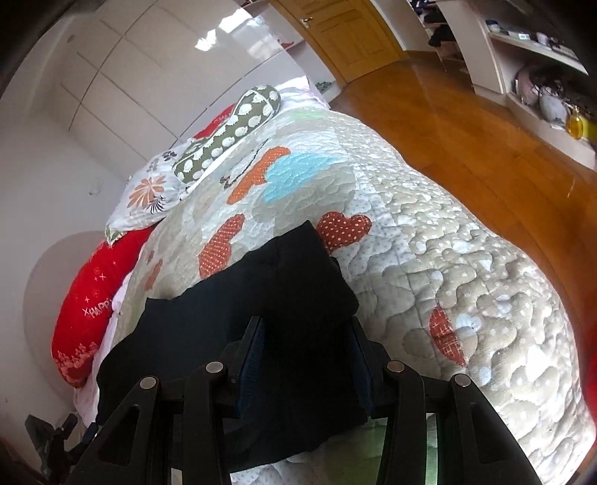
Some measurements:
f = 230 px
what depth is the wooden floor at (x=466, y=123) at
~794 mm
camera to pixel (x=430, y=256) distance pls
~132 mm
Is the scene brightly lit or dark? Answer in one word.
Bright
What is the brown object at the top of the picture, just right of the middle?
A wooden door
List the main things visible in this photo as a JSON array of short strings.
["bed", "quilt", "black cloth", "pillows", "wooden door", "wooden floor", "shelves", "gripper"]
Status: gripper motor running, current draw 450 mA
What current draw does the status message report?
450 mA
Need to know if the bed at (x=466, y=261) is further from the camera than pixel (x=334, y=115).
no
